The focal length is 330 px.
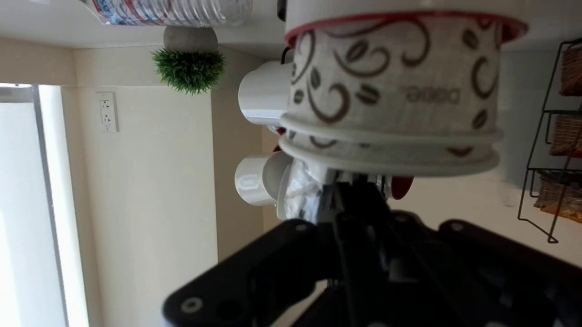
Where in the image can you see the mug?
(408, 6)

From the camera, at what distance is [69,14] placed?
1.730 feet

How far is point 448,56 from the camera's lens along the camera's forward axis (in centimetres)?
10.1

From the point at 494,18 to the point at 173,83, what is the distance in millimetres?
552

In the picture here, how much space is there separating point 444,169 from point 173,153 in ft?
2.88

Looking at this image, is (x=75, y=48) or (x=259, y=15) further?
(x=75, y=48)

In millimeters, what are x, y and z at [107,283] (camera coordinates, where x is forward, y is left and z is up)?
(1107, 614, -394)

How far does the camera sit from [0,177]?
3.003 ft

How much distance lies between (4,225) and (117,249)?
0.30 metres

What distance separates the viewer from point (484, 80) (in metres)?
0.11

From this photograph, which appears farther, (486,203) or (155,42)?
(486,203)

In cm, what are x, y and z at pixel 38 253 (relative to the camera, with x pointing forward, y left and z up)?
(104.3, 79.4, -27.6)

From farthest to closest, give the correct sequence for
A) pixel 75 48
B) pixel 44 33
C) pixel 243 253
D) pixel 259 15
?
1. pixel 75 48
2. pixel 44 33
3. pixel 259 15
4. pixel 243 253

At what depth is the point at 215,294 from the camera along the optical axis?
8.7 centimetres

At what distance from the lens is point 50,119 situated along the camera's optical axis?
0.96 metres

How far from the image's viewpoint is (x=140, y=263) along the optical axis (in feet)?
3.39

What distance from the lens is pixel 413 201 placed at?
104.2 centimetres

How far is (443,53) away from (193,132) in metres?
0.83
